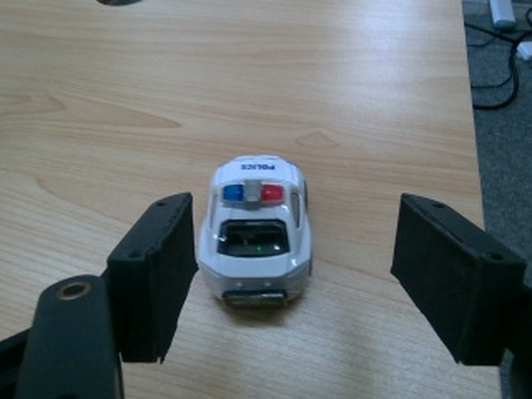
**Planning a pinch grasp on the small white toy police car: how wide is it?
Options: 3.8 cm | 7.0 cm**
3.8 cm

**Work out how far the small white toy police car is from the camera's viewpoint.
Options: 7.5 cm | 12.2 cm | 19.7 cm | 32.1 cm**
12.2 cm

